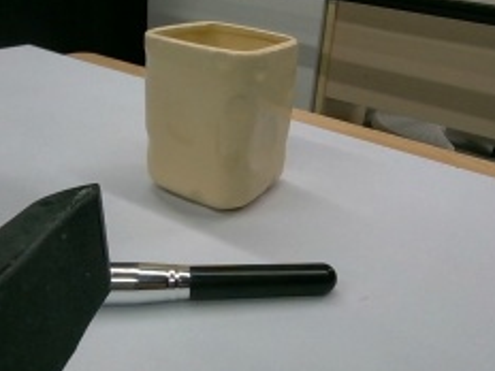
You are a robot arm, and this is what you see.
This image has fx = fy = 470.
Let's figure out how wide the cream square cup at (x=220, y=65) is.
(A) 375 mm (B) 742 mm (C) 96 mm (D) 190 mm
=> C
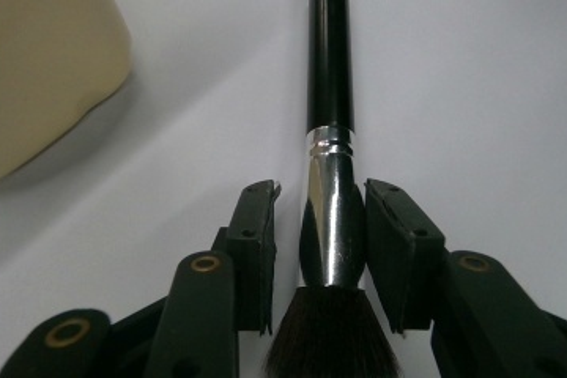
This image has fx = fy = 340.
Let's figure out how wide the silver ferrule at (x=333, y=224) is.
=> 15 mm.
